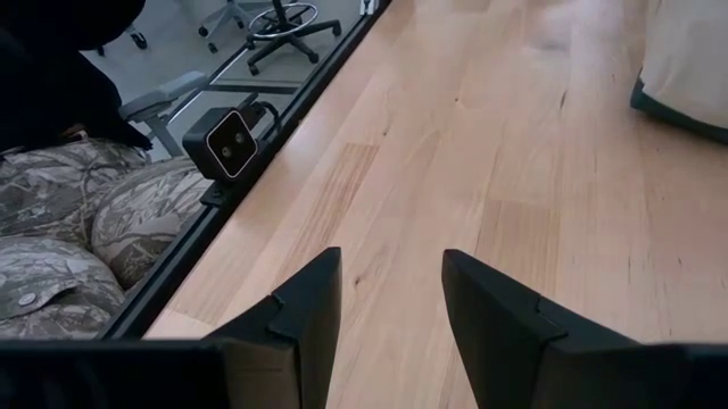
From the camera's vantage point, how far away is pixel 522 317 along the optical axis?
6.6 cm

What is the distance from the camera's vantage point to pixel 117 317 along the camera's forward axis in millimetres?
236

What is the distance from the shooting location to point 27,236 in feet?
1.796

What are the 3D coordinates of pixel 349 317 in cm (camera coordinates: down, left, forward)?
(6.4, 0.8, 21.1)

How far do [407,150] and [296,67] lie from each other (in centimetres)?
168.5

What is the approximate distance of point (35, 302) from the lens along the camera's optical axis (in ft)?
1.434

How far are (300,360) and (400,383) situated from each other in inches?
5.41

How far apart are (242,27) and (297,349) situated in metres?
2.572

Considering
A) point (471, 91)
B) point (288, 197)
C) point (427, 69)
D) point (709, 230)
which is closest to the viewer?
point (709, 230)

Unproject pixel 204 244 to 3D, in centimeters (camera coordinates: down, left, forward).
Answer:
(2.9, 11.7, 27.2)

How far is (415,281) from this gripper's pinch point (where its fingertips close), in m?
0.115

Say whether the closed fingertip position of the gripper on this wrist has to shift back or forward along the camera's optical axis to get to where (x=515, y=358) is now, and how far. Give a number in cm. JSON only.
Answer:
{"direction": "back", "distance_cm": 4.3}

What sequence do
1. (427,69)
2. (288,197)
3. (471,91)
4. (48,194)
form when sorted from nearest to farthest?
1. (288,197)
2. (471,91)
3. (427,69)
4. (48,194)

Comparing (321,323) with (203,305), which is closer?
(321,323)

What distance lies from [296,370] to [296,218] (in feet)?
0.701

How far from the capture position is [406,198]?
264 mm

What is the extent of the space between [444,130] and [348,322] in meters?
0.178

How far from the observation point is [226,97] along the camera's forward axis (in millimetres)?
1779

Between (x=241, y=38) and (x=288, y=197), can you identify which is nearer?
(x=288, y=197)

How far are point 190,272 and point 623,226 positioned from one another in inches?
11.02

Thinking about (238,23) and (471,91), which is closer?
(471,91)

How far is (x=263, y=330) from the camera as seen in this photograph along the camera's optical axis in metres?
0.062

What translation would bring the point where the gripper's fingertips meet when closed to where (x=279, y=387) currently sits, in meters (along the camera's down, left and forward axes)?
(0.008, 0.022, -0.057)

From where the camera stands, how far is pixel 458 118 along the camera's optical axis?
31.2 centimetres

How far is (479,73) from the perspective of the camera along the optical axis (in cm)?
35.1

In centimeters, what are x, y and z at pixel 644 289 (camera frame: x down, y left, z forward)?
(4.4, -14.6, 19.1)

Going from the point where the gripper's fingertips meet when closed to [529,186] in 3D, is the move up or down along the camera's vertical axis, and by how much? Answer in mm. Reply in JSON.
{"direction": "up", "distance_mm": 31}
